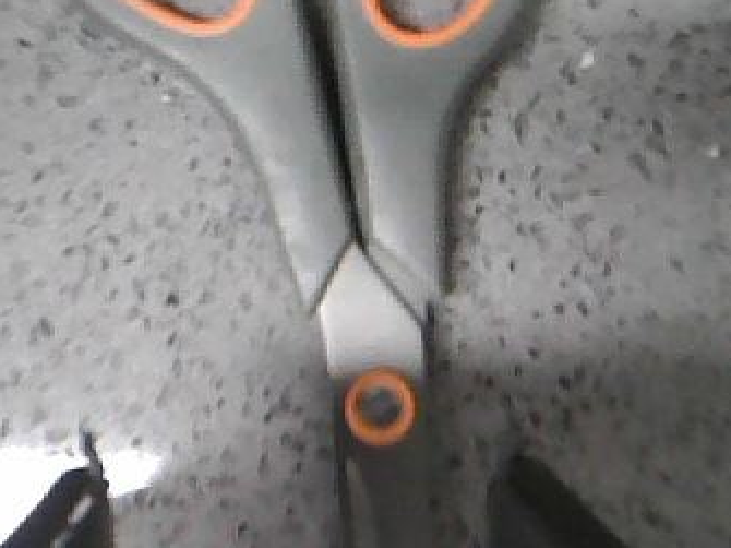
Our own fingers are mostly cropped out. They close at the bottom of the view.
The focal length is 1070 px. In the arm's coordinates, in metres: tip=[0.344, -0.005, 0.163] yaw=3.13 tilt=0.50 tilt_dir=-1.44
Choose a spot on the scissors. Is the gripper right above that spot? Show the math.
Scissors: at (348, 134)
Where the gripper would land: (328, 495)
Gap right in the image ~ 0.005 m
Gap up in the image ~ 0.056 m
Image right, in the arm's axes = (cos(yaw), sin(yaw)) = (cos(3.13), sin(3.13)) = (-1.000, 0.012)
Image up, in the arm's axes = (-sin(yaw), cos(yaw)) = (-0.012, -1.000)
Move = gap right * image right + gap up * image up = 0.005 * (-1.000, 0.012) + 0.056 * (-0.012, -1.000) = (-0.006, -0.056) m
Goal = tip + move = (0.344, -0.005) + (-0.006, -0.056) = (0.338, -0.061) m
Length of the move = sqrt((-0.006)**2 + (-0.056)**2) = 0.056 m
Lined up (within 0.02 m)? 0.056 >= 0.02, so no
